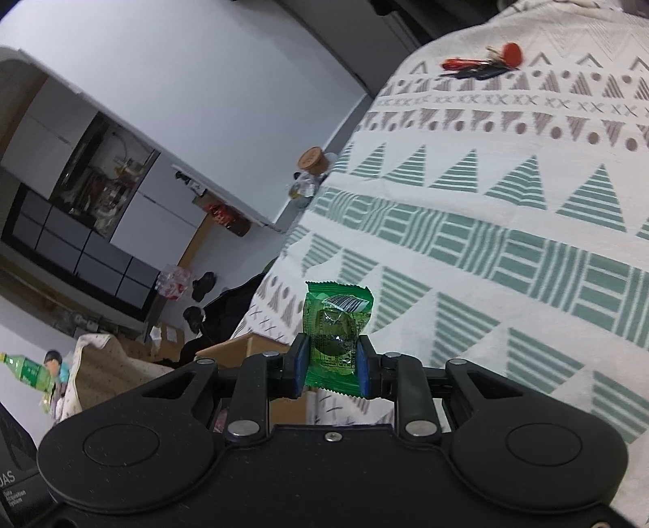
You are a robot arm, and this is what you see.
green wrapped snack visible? Yep
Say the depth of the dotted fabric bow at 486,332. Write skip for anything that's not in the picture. skip
